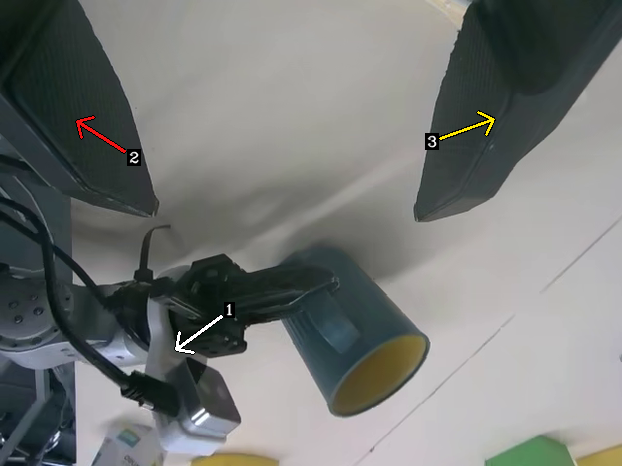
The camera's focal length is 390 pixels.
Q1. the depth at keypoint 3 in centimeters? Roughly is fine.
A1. 6

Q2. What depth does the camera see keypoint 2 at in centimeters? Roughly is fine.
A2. 7

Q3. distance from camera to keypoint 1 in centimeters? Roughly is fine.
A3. 25

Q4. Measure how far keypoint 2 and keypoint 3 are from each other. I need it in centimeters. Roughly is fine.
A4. 7

